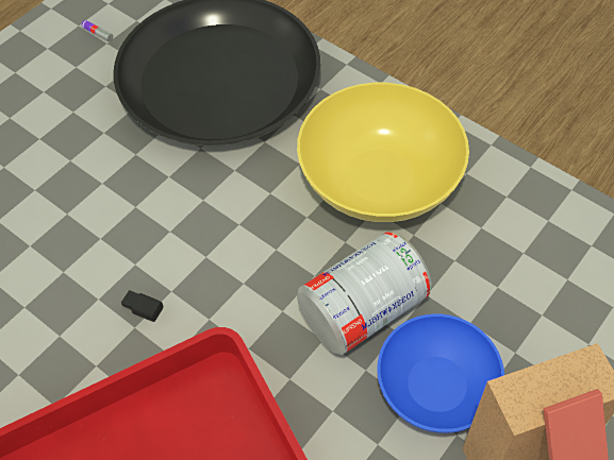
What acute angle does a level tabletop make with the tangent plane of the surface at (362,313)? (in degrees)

48°

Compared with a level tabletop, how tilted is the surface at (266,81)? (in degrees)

0°

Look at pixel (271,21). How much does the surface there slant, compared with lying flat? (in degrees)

44°

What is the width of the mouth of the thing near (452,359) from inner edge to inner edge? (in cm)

10.9cm

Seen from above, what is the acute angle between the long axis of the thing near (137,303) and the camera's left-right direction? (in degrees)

25°

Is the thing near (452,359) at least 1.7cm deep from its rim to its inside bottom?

Yes

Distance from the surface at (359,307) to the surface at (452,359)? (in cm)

11.2cm

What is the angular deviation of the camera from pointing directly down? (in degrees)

33°

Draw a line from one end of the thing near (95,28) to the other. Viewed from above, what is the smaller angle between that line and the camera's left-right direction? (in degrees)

35°

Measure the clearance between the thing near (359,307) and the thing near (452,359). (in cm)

0.9cm

